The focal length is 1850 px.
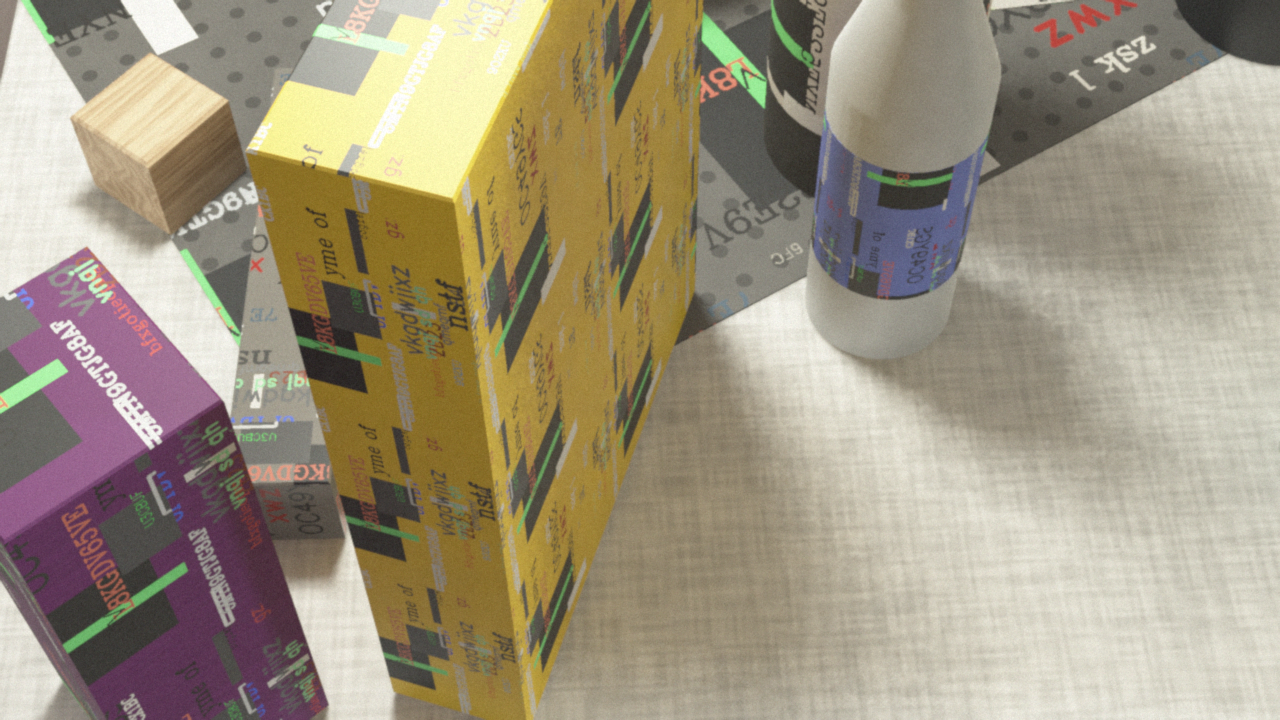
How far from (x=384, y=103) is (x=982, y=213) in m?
0.415

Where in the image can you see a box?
(136,516)

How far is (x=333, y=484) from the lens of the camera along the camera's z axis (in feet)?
2.215

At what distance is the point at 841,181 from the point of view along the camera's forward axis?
675 mm

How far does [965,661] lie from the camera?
672 mm

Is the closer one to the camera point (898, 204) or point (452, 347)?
point (452, 347)

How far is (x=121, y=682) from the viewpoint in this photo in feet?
1.832

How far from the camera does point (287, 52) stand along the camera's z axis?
0.848m

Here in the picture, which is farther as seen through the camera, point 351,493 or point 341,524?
point 341,524

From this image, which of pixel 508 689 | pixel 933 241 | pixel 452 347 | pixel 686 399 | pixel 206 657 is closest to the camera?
pixel 452 347

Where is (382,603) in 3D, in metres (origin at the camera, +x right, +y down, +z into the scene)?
(-0.084, 0.080, 0.605)

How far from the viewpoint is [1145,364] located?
0.746 metres

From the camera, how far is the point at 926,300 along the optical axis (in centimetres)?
72.0

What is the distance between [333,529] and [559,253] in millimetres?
216

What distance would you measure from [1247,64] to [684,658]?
393mm

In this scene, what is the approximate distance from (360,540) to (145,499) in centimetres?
8.4

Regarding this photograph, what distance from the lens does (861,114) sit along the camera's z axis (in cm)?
64.0

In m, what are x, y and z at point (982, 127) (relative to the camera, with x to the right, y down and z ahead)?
(0.120, -0.082, 0.650)
